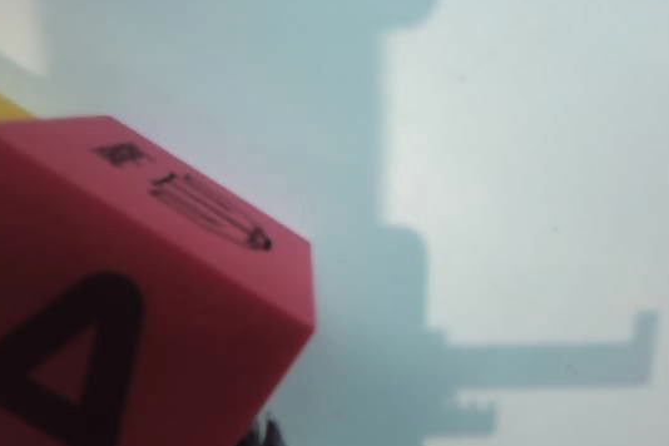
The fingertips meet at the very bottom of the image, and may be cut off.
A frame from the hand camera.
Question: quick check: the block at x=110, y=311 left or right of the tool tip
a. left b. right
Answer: a.

